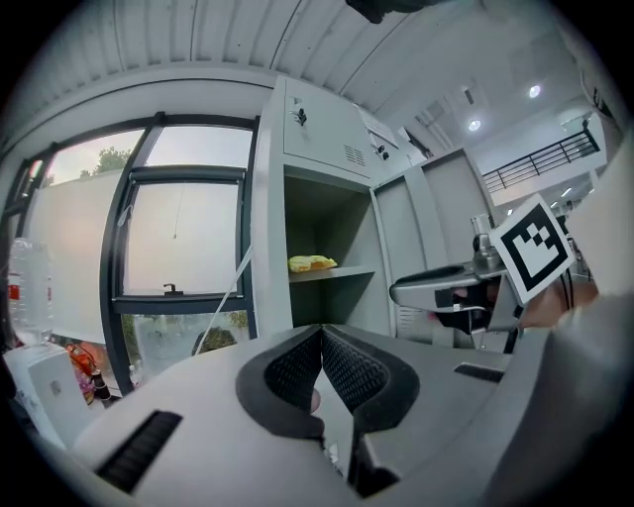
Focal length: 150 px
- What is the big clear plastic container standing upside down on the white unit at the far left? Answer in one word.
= Bottle
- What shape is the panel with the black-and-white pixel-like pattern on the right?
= It is square.
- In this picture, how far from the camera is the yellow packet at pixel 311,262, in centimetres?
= 26.6
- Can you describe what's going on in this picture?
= A gripper with black textured fingers is pointed at a pale metal cabinet with an open compartment, where a yellow item rests on a shelf. Dark-framed windows are on the left, and another device carrying a black-and-white marker is on the right. The ceiling is ridged, and a railing shows in the background at the upper right.
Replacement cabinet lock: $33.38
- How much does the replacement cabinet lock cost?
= The replacement cabinet lock costs $33.38.
